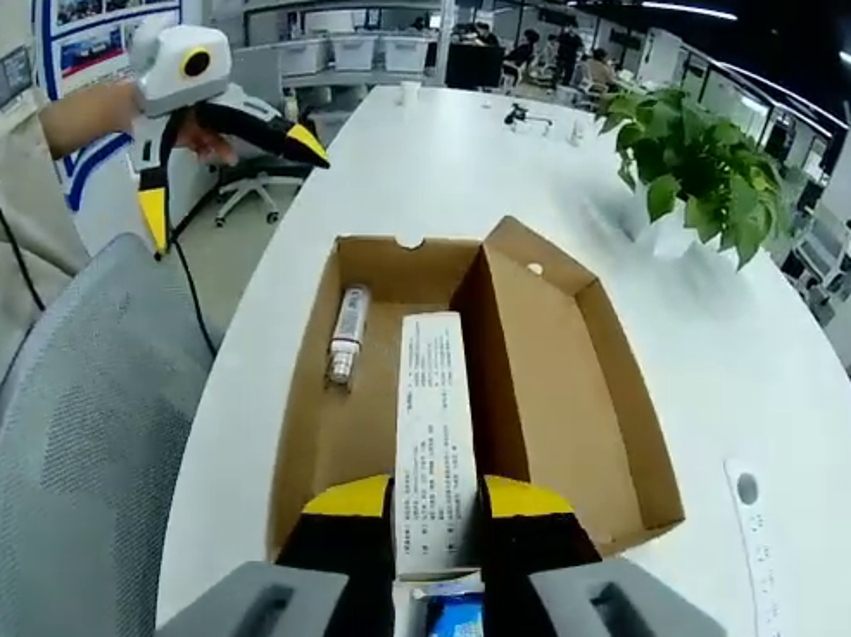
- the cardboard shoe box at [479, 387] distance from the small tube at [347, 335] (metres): 0.13
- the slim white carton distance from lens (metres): 0.13
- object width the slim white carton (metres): 0.03
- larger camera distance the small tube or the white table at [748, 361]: white table
